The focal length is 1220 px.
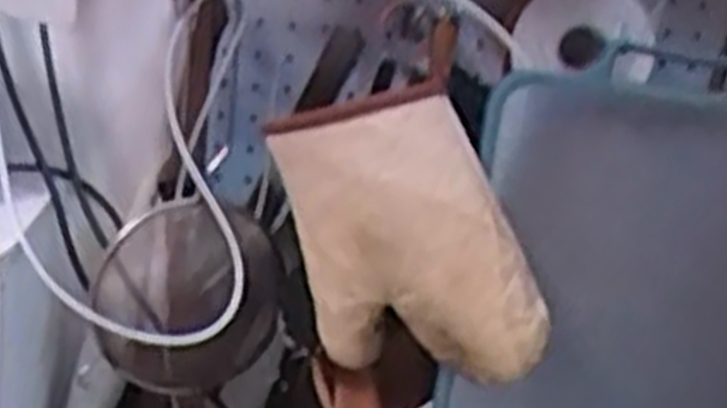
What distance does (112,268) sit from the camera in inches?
36.06

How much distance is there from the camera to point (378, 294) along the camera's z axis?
0.818 meters

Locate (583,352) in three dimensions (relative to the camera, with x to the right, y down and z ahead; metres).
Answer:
(0.160, 0.108, 0.883)

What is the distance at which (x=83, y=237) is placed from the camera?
3.053ft

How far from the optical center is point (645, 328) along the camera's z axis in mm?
858

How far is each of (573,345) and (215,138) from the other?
0.312m

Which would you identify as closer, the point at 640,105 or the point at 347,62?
the point at 640,105

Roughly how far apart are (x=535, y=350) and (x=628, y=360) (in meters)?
0.125

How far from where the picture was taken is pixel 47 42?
36.94 inches

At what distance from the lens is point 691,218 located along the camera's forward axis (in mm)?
820

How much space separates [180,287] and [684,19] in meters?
0.474

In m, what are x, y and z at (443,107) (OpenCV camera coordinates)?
(0.052, -0.063, 0.793)

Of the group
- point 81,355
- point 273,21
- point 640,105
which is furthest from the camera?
point 273,21

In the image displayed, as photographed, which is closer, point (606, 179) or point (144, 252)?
point (606, 179)

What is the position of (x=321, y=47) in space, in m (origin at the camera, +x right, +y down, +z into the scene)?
(-0.034, -0.128, 1.003)

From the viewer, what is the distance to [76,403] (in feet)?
2.991

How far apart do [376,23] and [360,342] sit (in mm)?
288

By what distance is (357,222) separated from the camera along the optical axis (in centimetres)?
79.9

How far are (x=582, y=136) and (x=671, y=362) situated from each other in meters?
0.174

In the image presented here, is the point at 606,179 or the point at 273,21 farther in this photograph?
the point at 273,21

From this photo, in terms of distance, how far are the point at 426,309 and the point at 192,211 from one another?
0.192 meters

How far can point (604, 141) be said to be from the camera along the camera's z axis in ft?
2.722

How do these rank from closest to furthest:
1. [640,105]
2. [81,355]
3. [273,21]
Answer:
[640,105] < [81,355] < [273,21]
